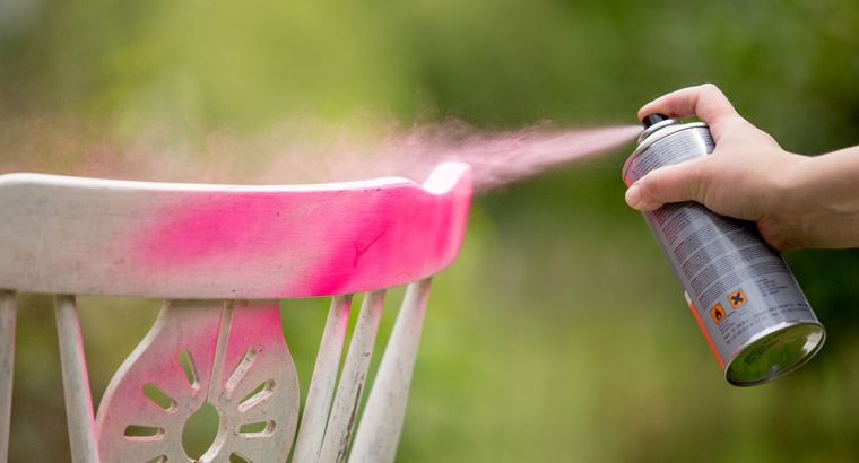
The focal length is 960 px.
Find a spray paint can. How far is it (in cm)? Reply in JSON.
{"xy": [727, 268], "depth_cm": 58.3}
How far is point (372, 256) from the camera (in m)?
0.514
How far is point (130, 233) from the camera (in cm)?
44.8
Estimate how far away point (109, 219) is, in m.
0.444
